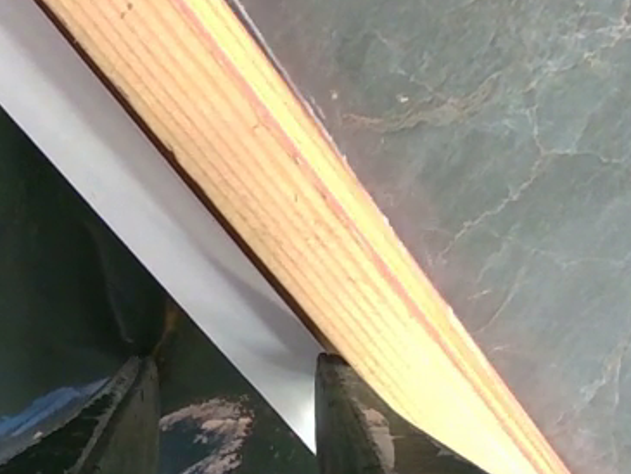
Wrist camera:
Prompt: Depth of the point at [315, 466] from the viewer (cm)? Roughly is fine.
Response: About 16 cm

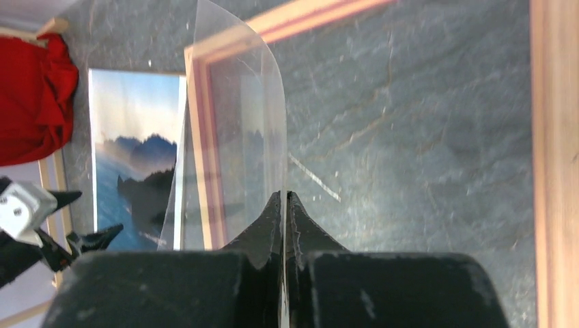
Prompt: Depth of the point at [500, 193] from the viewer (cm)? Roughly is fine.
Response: About 20 cm

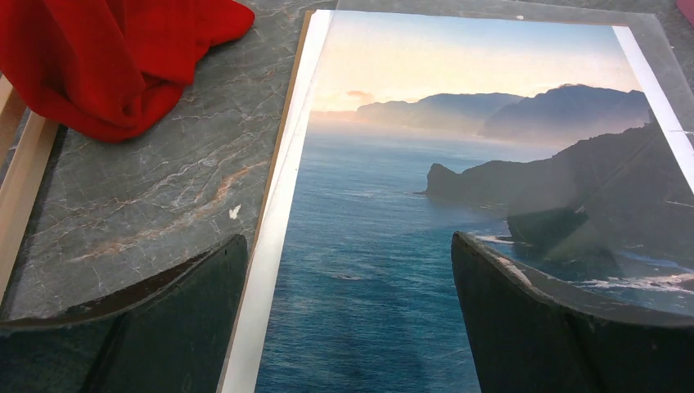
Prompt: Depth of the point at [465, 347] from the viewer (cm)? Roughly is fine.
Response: About 19 cm

